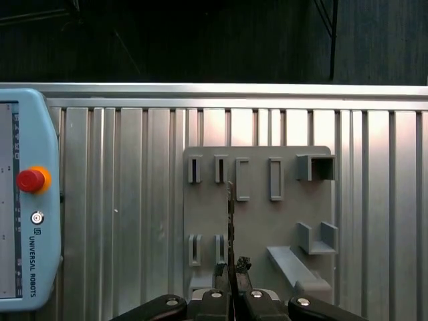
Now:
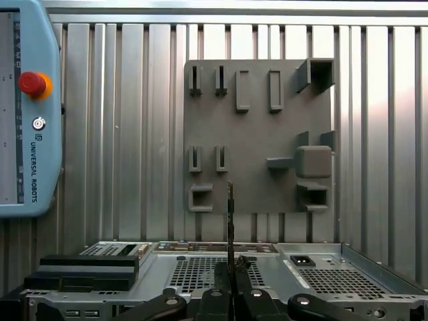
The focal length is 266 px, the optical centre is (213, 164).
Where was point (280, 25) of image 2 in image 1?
[281, 109]
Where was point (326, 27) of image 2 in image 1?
[326, 111]
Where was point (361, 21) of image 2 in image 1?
[362, 105]
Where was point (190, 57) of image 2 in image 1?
[189, 143]
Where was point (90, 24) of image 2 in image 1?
[89, 108]
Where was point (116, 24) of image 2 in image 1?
[115, 108]
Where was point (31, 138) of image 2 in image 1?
[29, 232]
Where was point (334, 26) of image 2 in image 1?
[335, 110]
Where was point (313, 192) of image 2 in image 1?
hidden
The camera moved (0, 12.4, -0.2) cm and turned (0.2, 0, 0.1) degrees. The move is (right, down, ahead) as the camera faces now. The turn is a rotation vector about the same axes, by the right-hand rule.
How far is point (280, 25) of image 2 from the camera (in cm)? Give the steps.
In image 1: (281, 109)
Lens distortion: small
With the camera's turn undone = (281, 109) rotated by (-0.2, 0, -0.1) degrees = (281, 110)
Shift in y = 110 - 25 = 85 px
Pixels from centre = 110 - 164 = -54 px
Depth = (focal length · move down - pixels from centre · move ahead) / shift = (266 · 12.4 - (-54) · (-0.2)) / 85 = (3298.4 - 10.8) / 85 = 3287.6 / 85 = 38.7 cm
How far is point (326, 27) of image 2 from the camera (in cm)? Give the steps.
In image 1: (326, 111)
Lens distortion: small
With the camera's turn undone = (326, 111) rotated by (-0.2, 0, -0.1) degrees = (326, 112)
Shift in y = 112 - 27 = 85 px
Pixels from centre = 112 - 164 = -52 px
Depth = (focal length · move down - pixels from centre · move ahead) / shift = (266 · 12.4 - (-52) · (-0.2)) / 85 = (3298.4 - 10.4) / 85 = 3288 / 85 = 38.7 cm
